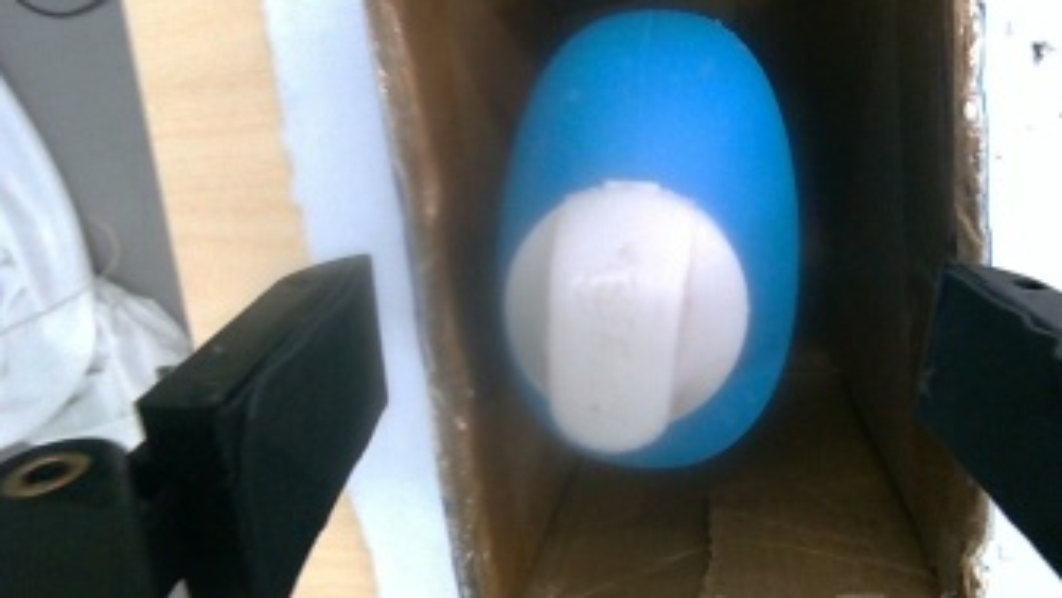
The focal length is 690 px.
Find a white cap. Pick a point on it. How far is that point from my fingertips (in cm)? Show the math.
Where the fingertips would meet: pixel (644, 316), depth ≈ 11.4 cm
White cap: pixel (624, 284), depth ≈ 8.2 cm
Ahead = object depth - fingertip depth = 8.2 - 11.4 = -3.2 cm
Right of the fingertips ≈ -0.5 cm
Down from the fingertips ≈ -0.6 cm
Distance = sqrt(ahead^2 + right^2 + down^2) = sqrt((-3.2)^2 + (-0.5)^2 + (-0.6)^2) = 3.3 cm
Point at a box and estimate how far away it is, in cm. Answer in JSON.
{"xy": [812, 532], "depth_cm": 14.9}
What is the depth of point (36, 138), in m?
1.07
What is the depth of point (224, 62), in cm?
32.2
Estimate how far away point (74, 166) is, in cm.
107.7
